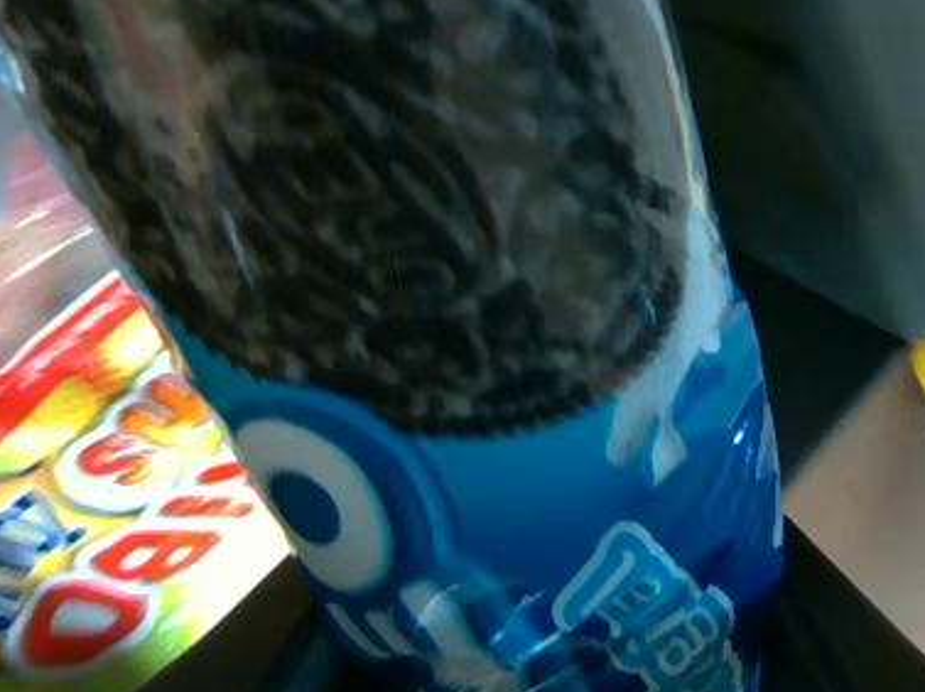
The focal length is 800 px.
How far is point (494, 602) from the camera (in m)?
0.060
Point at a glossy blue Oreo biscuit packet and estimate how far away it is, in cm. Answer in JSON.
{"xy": [317, 13], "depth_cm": 4.8}
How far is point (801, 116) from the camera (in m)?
0.123
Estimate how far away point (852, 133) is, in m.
0.121
